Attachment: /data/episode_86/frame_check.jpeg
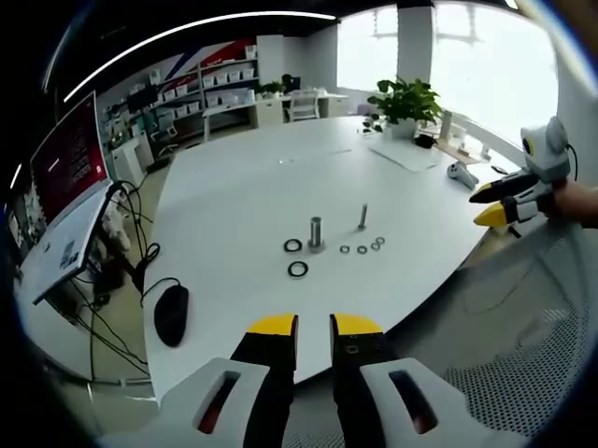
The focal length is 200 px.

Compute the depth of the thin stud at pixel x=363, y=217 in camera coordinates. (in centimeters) about 38.9 centimetres
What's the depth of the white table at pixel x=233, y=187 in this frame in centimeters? about 55.7 centimetres
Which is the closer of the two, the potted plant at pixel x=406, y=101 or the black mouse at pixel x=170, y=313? the black mouse
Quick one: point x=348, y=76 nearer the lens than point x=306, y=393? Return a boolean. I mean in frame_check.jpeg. false
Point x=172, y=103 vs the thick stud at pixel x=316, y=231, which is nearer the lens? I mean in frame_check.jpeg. the thick stud at pixel x=316, y=231
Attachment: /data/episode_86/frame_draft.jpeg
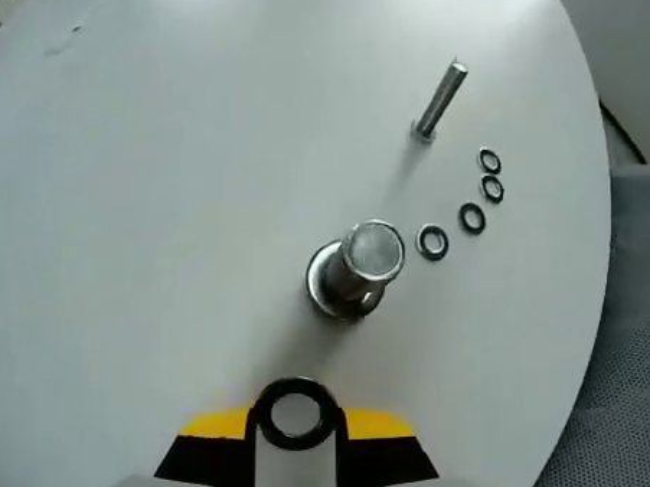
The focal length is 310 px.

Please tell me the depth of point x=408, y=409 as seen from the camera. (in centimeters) about 13.9 centimetres
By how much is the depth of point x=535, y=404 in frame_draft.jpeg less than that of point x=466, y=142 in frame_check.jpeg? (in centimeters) 95.5 centimetres
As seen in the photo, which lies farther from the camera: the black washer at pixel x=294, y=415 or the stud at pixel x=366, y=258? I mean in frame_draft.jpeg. the black washer
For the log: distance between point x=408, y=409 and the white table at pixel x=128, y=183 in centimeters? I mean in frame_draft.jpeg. about 20.7 centimetres
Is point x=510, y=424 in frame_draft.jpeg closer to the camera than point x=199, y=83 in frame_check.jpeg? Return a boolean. true
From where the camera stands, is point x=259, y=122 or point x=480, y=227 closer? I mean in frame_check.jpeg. point x=480, y=227
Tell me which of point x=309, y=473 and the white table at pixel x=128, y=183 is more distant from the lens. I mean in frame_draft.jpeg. the white table at pixel x=128, y=183
